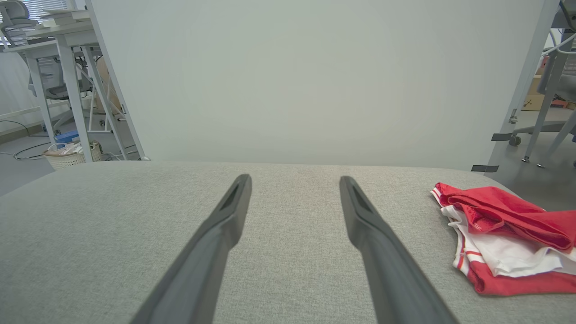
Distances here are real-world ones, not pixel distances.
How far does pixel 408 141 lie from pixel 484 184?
235 mm

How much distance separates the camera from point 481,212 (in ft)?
0.88

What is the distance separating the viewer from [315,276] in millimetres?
242

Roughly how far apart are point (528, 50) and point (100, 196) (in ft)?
3.12

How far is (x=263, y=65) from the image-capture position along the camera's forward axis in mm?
625

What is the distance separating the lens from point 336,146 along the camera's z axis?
68.2 centimetres

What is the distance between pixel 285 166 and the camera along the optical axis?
50.6cm

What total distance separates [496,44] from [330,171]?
1.563ft

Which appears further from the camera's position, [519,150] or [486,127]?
[519,150]

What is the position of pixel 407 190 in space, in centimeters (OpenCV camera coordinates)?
(21.5, 5.0, 38.7)

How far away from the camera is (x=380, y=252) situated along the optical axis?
0.07m

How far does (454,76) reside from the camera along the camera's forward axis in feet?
1.71

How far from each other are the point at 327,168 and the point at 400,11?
0.40 m

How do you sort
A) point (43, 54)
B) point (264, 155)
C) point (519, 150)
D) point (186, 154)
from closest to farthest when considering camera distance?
point (264, 155), point (186, 154), point (43, 54), point (519, 150)

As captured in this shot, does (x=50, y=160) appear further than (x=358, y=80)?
Yes

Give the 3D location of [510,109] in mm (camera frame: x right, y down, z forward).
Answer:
(555, -132, 518)

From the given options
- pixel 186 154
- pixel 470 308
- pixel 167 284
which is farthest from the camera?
pixel 186 154

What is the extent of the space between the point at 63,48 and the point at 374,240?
1515 mm

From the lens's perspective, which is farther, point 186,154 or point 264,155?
point 186,154

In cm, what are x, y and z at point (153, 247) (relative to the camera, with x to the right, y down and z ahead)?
(-17.6, 11.3, 28.8)

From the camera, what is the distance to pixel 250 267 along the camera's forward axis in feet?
0.84

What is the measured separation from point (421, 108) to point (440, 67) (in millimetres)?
105

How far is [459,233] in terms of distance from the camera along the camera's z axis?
0.27 meters
